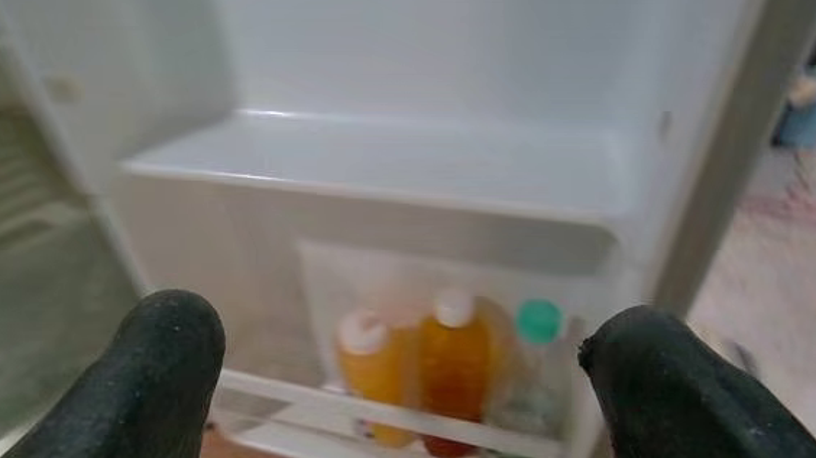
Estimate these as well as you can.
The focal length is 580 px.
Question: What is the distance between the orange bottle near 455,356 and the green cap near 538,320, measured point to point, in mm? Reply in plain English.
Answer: A straight line from the orange bottle near 455,356 to the green cap near 538,320 would be 74 mm long.

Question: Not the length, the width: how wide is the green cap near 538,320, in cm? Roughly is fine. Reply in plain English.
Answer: The green cap near 538,320 has a width of 3 cm.

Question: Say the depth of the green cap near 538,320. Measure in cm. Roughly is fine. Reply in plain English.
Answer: The green cap near 538,320 sits 38 cm from the camera.

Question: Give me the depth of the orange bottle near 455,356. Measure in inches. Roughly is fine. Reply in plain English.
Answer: The estimated depth of the orange bottle near 455,356 from the camera is 17 in.

